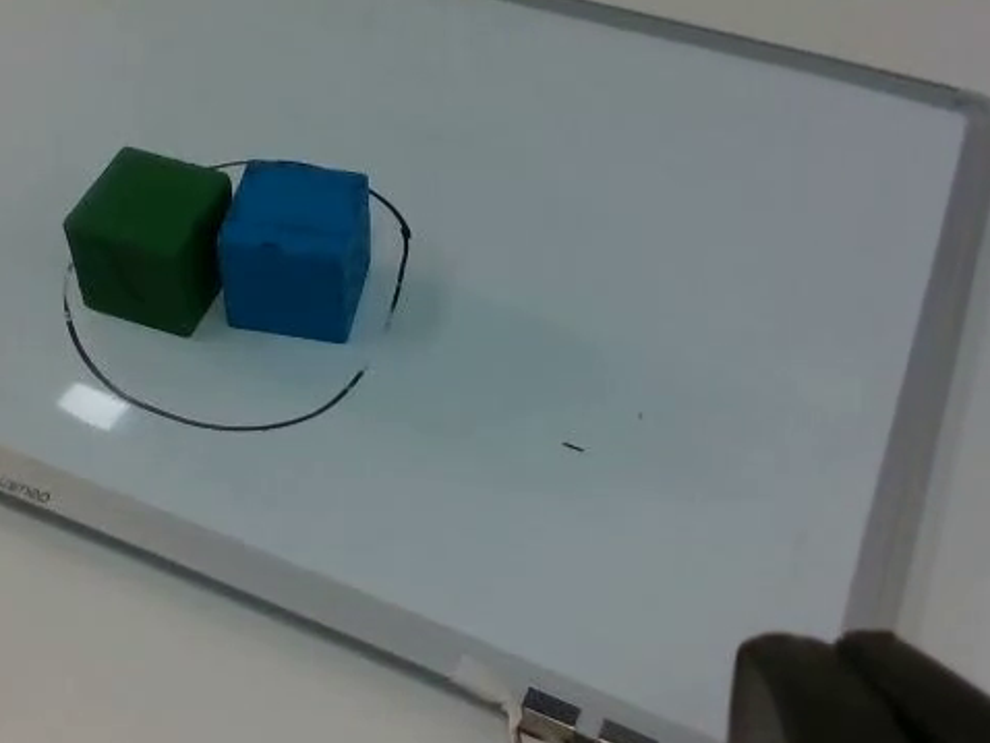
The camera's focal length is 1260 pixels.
Comparing the blue cube at (295,236) with the white board at (678,236), the object at greater depth is the white board.
The green cube at (143,230) measures 2.3 inches across.
A straight line from the white board at (678,236) to the blue cube at (295,236) would be 7.0 inches long.
